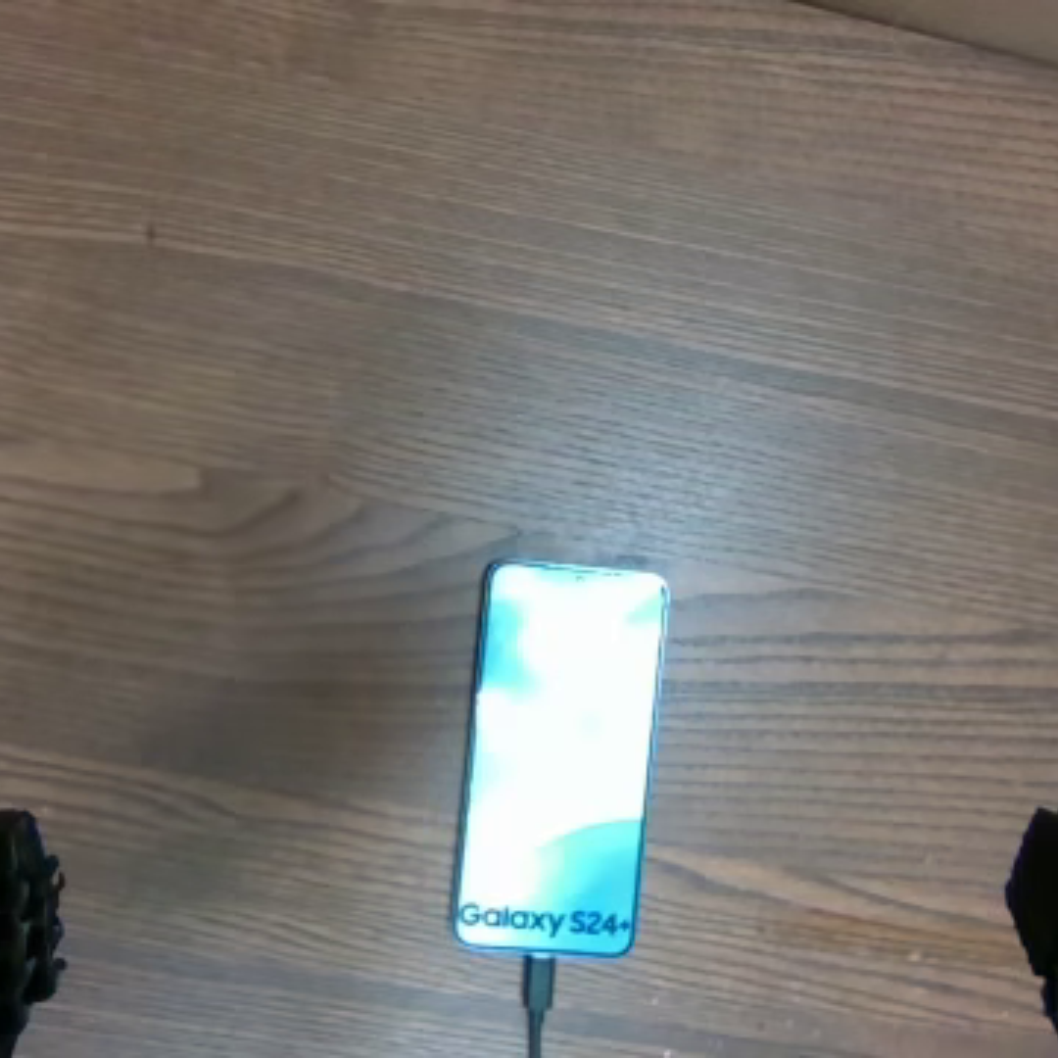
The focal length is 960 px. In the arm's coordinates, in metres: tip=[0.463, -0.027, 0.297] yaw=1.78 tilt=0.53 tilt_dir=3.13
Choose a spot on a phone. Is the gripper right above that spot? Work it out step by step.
Phone: pixel (571, 630)
Going straight down, the gripper lands at: (428, 654)
Error right in the image ≈ 0.059 m
Error up in the image ≈ 0.011 m
Image right, in the arm's axes = (cos(yaw), sin(yaw)) = (cos(1.78), sin(1.78)) = (-0.208, 0.978)
Image up, in the arm's axes = (-sin(yaw), cos(yaw)) = (-0.978, -0.208)
Move = error right × image right + error up × image up = 0.059 × (-0.208, 0.978) + 0.011 × (-0.978, -0.208) = (-0.023, 0.055) m
Goal = tip + move = (0.463, -0.027) + (-0.023, 0.055) = (0.440, 0.028) m
Distance to move = √((-0.023)² + 0.055²) = 0.060 m
Lined up (within 0.02 m)? 0.060 ≥ 0.02, so no
